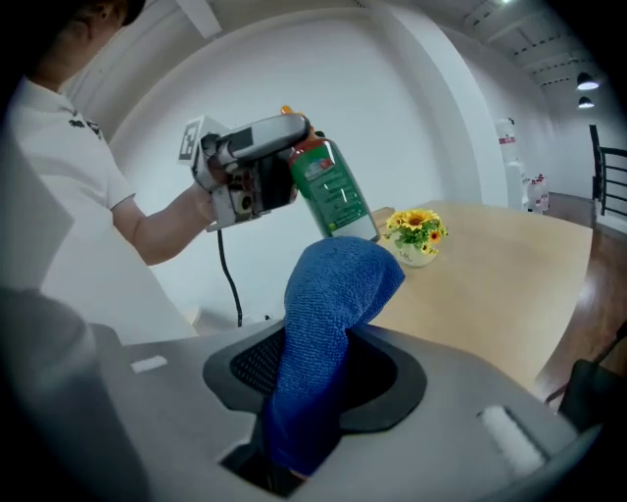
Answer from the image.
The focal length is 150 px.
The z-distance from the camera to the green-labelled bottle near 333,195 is 4.8in.
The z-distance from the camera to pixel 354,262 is 3.9in.
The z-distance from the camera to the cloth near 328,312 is 3.4in.
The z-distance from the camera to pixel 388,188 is 34.5in.
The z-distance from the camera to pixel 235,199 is 6.1in.
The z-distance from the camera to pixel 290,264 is 38.0in.
